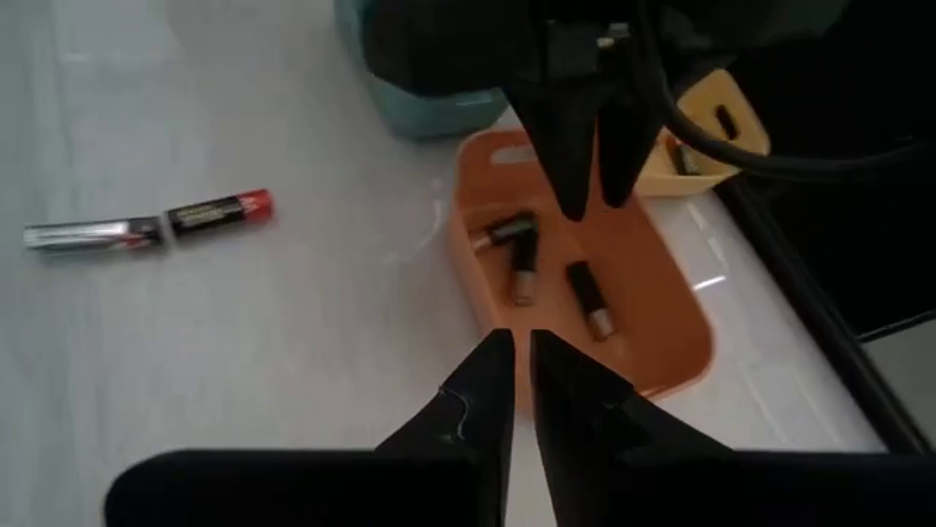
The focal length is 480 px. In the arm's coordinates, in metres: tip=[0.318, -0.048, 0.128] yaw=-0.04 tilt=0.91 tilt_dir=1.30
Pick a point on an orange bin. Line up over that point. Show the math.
Orange bin: at (658, 352)
Going straight down, the gripper lands at: (410, 443)
Gap right in the image: about 0.123 m
Gap up in the image: about 0.047 m
Image right, in the arm's axes = (cos(yaw), sin(yaw)) = (cos(-0.04), sin(-0.04)) = (0.999, -0.040)
Image up, in the arm's axes = (-sin(yaw), cos(yaw)) = (0.040, 0.999)
Move = gap right * image right + gap up * image up = 0.123 * (0.999, -0.040) + 0.047 * (0.040, 0.999) = (0.125, 0.042) m
Goal = tip + move = (0.318, -0.048) + (0.125, 0.042) = (0.443, -0.006) m
Distance to move = sqrt(0.125^2 + 0.042^2) = 0.132 m
Lined up before the move (within 0.02 m)? 0.132 >= 0.02, so no
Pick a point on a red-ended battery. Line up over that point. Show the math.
Red-ended battery: at (244, 207)
Going straight down, the gripper lands at: (410, 443)
Gap right in the image: about -0.095 m
Gap up in the image: about 0.105 m
Image right, in the arm's axes = (cos(yaw), sin(yaw)) = (cos(-0.04), sin(-0.04)) = (0.999, -0.040)
Image up, in the arm's axes = (-sin(yaw), cos(yaw)) = (0.040, 0.999)
Move = gap right * image right + gap up * image up = -0.095 * (0.999, -0.040) + 0.105 * (0.040, 0.999) = (-0.091, 0.109) m
Goal = tip + move = (0.318, -0.048) + (-0.091, 0.109) = (0.227, 0.061) m
Distance to move = sqrt((-0.091)^2 + 0.109^2) = 0.142 m
Lined up before the move (within 0.02 m)? 0.142 >= 0.02, so no
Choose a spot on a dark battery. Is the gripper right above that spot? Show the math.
Dark battery: at (135, 233)
Going straight down, the gripper lands at: (410, 443)
Gap right in the image: about -0.136 m
Gap up in the image: about 0.081 m
Image right, in the arm's axes = (cos(yaw), sin(yaw)) = (cos(-0.04), sin(-0.04)) = (0.999, -0.040)
Image up, in the arm's axes = (-sin(yaw), cos(yaw)) = (0.040, 0.999)
Move = gap right * image right + gap up * image up = -0.136 * (0.999, -0.040) + 0.081 * (0.040, 0.999) = (-0.133, 0.086) m
Goal = tip + move = (0.318, -0.048) + (-0.133, 0.086) = (0.185, 0.038) m
Distance to move = sqrt((-0.133)^2 + 0.086^2) = 0.158 m
Lined up (within 0.02 m)? 0.158 >= 0.02, so no
